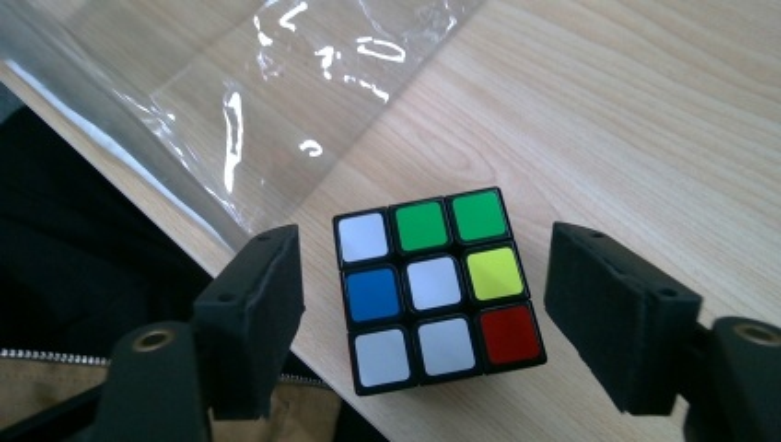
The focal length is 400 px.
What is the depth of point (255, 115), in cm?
21.6
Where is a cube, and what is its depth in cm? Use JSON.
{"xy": [439, 291], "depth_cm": 13.4}
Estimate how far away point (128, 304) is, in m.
0.238
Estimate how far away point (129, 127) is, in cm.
21.9
